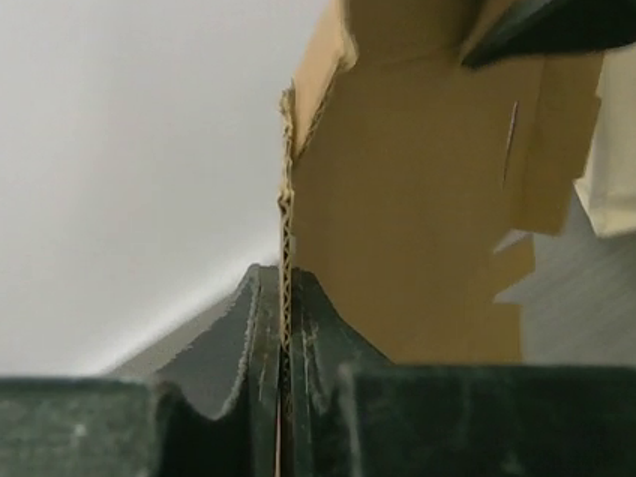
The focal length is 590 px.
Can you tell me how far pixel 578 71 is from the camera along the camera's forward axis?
0.846 feet

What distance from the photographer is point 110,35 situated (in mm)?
595

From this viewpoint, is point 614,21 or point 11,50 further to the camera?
point 11,50

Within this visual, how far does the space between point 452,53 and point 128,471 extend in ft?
0.641

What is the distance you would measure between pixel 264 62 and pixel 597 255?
0.392 metres

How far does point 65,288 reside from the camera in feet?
2.386

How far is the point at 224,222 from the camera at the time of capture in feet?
2.422

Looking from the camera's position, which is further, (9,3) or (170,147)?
(170,147)

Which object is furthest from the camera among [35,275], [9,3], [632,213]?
[35,275]

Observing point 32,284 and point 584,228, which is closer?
point 584,228

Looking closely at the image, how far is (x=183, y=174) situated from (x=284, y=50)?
0.186m

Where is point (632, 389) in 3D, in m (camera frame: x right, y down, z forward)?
(0.018, 0.009, 0.035)

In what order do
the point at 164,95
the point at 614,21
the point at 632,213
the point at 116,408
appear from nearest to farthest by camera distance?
1. the point at 116,408
2. the point at 614,21
3. the point at 632,213
4. the point at 164,95

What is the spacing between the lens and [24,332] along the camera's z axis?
0.743m

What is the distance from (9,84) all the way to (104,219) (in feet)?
0.601

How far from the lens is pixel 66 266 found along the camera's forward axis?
28.05 inches

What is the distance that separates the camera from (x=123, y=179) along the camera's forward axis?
676 millimetres

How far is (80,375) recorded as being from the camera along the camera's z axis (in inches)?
31.30

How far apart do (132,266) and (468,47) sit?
0.613m

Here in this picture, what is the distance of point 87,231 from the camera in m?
0.697

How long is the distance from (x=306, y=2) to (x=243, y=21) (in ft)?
0.237

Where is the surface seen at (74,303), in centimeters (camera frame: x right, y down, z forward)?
(-31.0, 8.3, 74.1)

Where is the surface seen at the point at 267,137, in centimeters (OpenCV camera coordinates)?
(-6.0, -12.1, 69.6)
